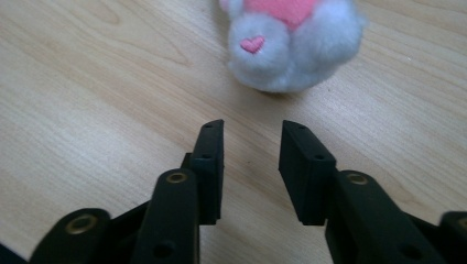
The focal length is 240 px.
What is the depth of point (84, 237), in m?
0.052
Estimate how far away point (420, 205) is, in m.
0.127
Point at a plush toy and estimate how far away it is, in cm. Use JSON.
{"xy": [295, 36], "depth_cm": 8.9}
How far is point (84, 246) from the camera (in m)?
0.049
